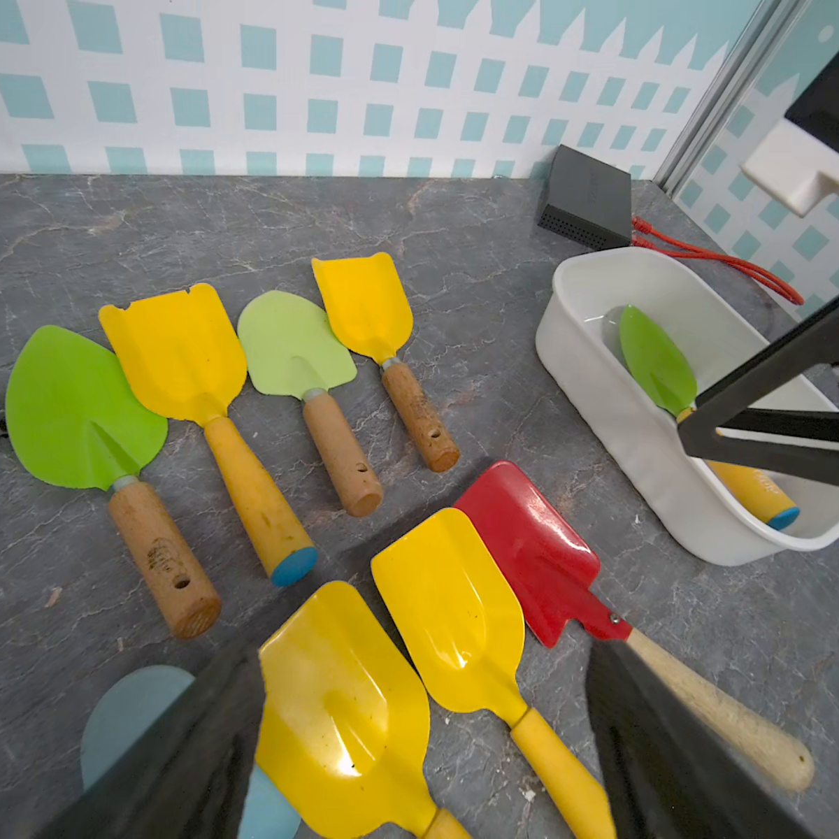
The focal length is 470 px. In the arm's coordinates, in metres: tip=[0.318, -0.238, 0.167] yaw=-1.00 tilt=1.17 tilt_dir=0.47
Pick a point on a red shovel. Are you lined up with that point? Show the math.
Red shovel: at (548, 563)
Going straight down, the gripper lands at: (340, 753)
Error right in the image ≈ 0.119 m
Error up in the image ≈ 0.092 m
Image right, in the arm's axes = (cos(yaw), sin(yaw)) = (cos(-1.00), sin(-1.00)) = (0.540, -0.841)
Image up, in the arm's axes = (-sin(yaw), cos(yaw)) = (0.841, 0.540)
Move = error right × image right + error up × image up = 0.119 × (0.540, -0.841) + 0.092 × (0.841, 0.540) = (0.142, -0.050) m
Target = tip + move = (0.318, -0.238) + (0.142, -0.050) = (0.460, -0.288) m
Distance to move = √(0.142² + (-0.050)²) = 0.151 m
Lined up (within 0.02 m)? 0.151 ≥ 0.02, so no
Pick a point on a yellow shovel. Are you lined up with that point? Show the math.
Yellow shovel: at (175, 342)
Going straight down, the gripper lands at: (340, 753)
Error right in the image ≈ -0.130 m
Error up in the image ≈ 0.203 m
Image right, in the arm's axes = (cos(yaw), sin(yaw)) = (cos(-1.00), sin(-1.00)) = (0.540, -0.841)
Image up, in the arm's axes = (-sin(yaw), cos(yaw)) = (0.841, 0.540)
Move = error right × image right + error up × image up = -0.130 × (0.540, -0.841) + 0.203 × (0.841, 0.540) = (0.101, 0.219) m
Target = tip + move = (0.318, -0.238) + (0.101, 0.219) = (0.419, -0.019) m
Distance to move = √(0.101² + 0.219²) = 0.241 m
Lined up (within 0.02 m)? 0.241 ≥ 0.02, so no
